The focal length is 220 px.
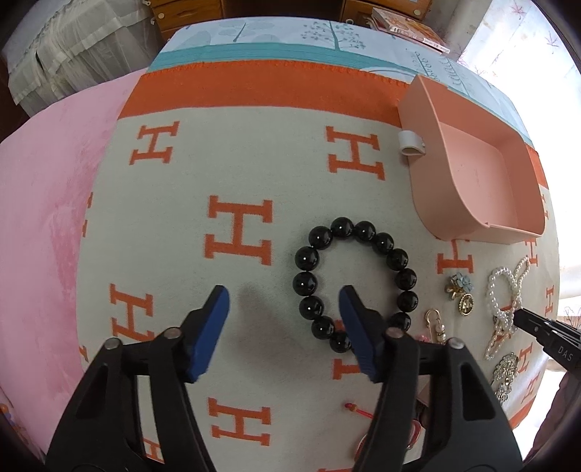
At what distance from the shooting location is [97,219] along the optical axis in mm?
163

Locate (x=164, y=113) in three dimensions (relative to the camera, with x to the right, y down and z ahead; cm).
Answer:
(-12.8, -12.3, 19.0)

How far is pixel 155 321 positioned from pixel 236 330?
2.70 inches

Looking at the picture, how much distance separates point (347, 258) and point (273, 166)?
9.3 cm

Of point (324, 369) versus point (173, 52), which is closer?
point (324, 369)

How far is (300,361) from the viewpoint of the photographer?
14.3 centimetres

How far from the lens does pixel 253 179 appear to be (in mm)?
173

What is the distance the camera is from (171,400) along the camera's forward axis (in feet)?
0.138

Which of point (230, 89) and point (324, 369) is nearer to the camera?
point (324, 369)

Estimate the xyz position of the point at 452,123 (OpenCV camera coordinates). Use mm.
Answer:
(198, -125, 186)

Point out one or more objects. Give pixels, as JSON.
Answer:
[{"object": "black bead bracelet", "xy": [354, 283]}, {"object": "empty pink tray", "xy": [523, 203]}, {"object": "red cord", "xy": [356, 409]}, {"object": "pink cover", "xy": [44, 217]}]

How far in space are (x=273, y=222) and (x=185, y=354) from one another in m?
0.115

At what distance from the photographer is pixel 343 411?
5.19 inches

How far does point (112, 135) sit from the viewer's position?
0.609 feet

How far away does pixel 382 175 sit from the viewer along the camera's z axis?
6.95 inches

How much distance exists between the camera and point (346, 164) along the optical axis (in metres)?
0.178

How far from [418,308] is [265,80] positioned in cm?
26.4

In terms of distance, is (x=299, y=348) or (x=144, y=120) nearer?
(x=299, y=348)
